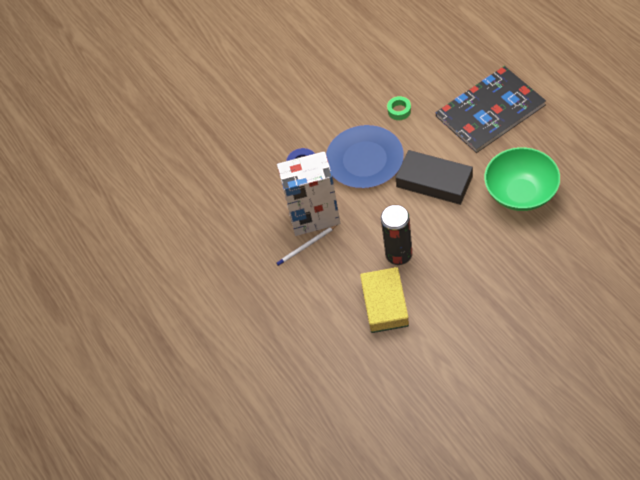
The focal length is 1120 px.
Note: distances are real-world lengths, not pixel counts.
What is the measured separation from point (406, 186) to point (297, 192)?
0.831ft

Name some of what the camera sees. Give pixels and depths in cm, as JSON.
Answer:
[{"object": "box", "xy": [309, 193], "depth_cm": 211.2}, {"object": "can", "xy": [396, 235], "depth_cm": 206.1}]

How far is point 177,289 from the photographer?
2.181m

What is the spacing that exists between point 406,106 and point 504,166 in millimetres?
255

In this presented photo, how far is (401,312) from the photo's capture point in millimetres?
2056

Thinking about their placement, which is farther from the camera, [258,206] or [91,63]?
[91,63]

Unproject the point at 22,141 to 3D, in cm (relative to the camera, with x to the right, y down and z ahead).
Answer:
(-64.6, -21.4, 243.3)

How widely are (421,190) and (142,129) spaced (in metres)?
0.629

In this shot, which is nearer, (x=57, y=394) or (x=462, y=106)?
(x=57, y=394)

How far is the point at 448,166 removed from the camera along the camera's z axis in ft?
7.295

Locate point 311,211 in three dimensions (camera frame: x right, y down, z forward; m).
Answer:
(-0.016, -0.055, 2.161)

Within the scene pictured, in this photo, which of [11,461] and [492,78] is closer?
[11,461]

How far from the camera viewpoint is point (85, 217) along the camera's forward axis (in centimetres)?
230.1

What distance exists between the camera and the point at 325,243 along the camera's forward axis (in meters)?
2.199

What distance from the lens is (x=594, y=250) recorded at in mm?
2121

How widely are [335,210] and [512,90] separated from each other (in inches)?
18.76

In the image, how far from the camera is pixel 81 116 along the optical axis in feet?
8.046

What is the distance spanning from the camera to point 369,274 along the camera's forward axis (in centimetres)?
210.8
